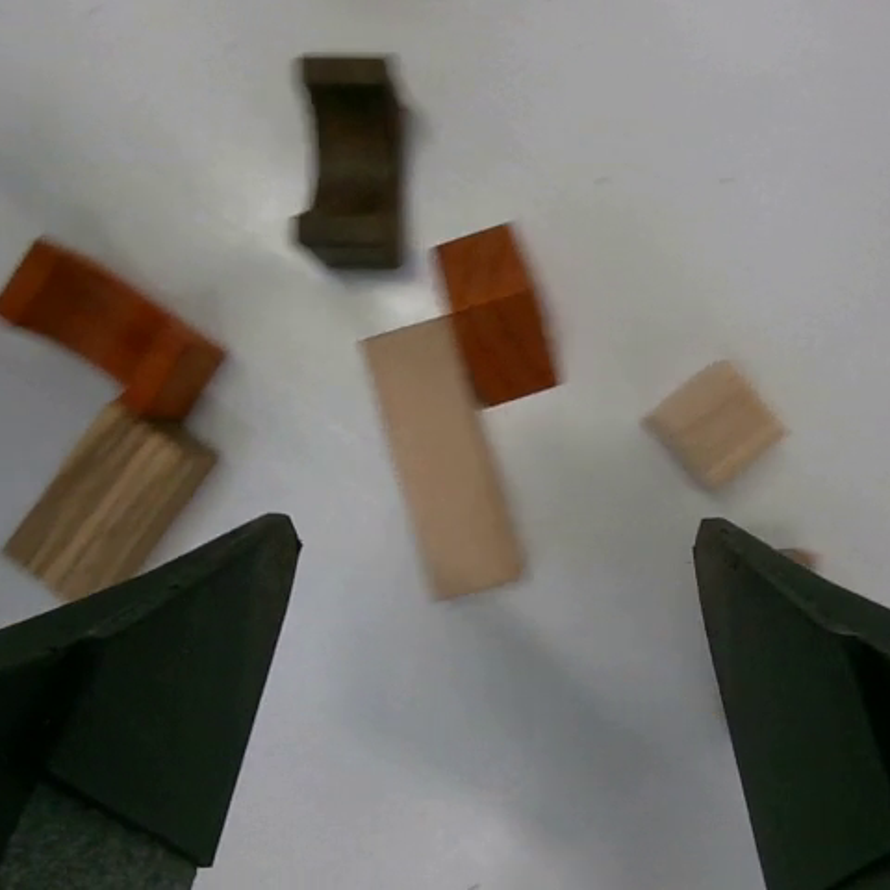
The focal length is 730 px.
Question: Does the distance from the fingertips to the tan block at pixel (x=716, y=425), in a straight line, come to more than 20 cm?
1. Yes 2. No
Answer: 2

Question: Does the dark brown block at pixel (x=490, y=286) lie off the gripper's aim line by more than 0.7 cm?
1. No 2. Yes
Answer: 2

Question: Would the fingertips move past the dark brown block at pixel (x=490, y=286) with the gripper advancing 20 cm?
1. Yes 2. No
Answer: 1

